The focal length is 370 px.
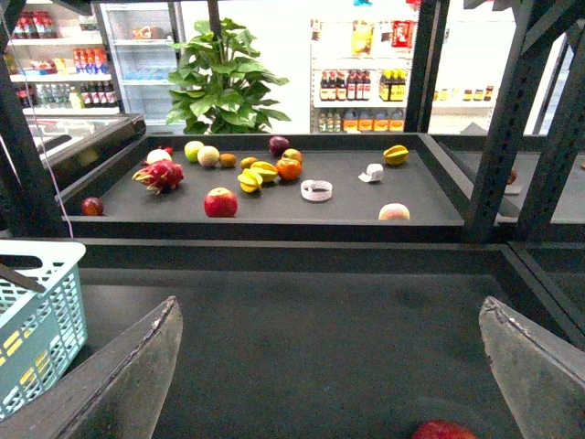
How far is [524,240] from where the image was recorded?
826 millimetres

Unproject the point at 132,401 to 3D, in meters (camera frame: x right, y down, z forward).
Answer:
(-0.033, 0.037, 0.074)

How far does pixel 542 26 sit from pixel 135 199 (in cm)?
108.4

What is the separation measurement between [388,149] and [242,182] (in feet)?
2.148

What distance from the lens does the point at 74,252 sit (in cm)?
57.1

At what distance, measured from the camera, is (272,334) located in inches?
26.44

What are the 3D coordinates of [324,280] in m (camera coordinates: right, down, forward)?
(0.070, 0.124, 0.798)

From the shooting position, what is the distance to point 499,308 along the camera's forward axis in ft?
0.296

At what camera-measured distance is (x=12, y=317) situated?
0.449 metres

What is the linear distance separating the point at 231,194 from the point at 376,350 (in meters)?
0.597

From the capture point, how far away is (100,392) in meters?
0.066

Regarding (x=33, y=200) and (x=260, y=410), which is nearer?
(x=260, y=410)

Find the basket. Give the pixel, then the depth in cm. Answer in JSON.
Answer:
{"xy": [37, 312], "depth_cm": 50.7}

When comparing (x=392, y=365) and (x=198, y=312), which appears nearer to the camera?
(x=392, y=365)

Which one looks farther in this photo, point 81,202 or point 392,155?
point 392,155

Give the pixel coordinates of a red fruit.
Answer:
(443, 430)

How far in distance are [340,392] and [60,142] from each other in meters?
1.170

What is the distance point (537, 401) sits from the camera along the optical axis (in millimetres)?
78

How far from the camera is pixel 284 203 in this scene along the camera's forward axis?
1107 millimetres
